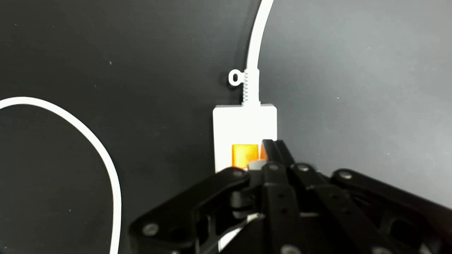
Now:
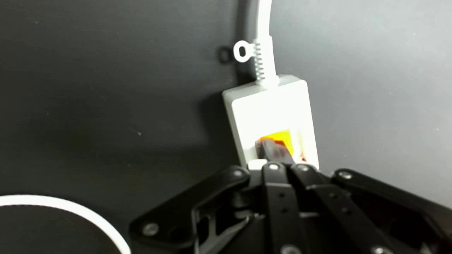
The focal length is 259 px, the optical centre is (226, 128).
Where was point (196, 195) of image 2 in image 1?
on the gripper
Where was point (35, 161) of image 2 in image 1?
[33, 56]
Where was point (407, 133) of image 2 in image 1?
[352, 143]
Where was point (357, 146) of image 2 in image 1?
[296, 137]
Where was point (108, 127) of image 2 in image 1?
[90, 47]
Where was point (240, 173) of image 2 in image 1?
on the gripper
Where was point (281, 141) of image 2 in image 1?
moved
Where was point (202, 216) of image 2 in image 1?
on the gripper
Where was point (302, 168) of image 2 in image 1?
on the gripper
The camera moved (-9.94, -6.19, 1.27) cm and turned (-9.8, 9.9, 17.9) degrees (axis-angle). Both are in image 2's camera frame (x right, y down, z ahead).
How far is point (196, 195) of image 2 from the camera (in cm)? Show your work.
Same point in image 1: it moves with the camera, so can't triangulate
Depth ~ 10.3 cm
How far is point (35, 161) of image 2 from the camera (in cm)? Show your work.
Same point in image 1: (33, 56)
Lens distortion: small
Without the rotation = (33, 56) rotated by (9.8, -9.9, -17.9) degrees = (-85, 76)
Parallax in x = -85 - 35 = -120 px
Pixels from centre = -85 - 226 = -311 px
Depth = (focal length * move right - pixels from centre * move ahead) / parallax = (259 * (-9.94) - (-311) * 1.27) / (-120) = (-2574.46 - (-394.97)) / (-120) = -2179.49 / (-120) = 18.2 cm
